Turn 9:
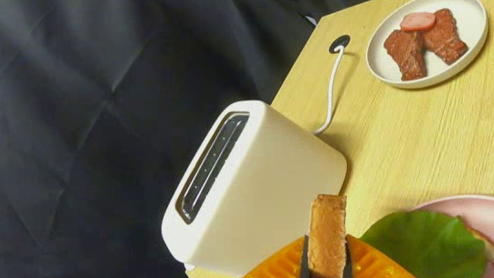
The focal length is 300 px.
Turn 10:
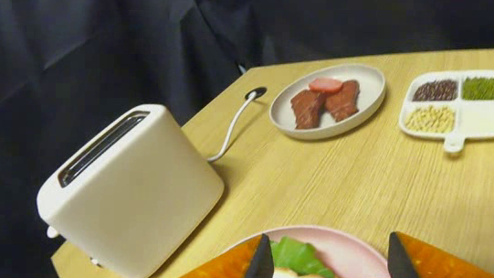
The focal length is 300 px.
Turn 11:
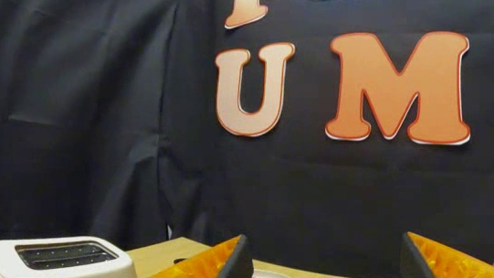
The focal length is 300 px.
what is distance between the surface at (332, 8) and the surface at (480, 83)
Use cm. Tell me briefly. About 51.0 cm.
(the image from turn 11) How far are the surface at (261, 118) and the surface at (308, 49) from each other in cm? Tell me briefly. Around 28.2 cm.
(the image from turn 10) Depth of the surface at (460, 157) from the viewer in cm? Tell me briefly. 26.6 cm or so.
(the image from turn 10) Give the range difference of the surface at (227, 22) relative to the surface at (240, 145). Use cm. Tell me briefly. 51.9 cm farther.
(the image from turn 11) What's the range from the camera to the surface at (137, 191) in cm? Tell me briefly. Roughly 111.2 cm.
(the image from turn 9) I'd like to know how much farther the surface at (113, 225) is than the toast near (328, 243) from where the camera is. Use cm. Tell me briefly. 76.6 cm more distance.
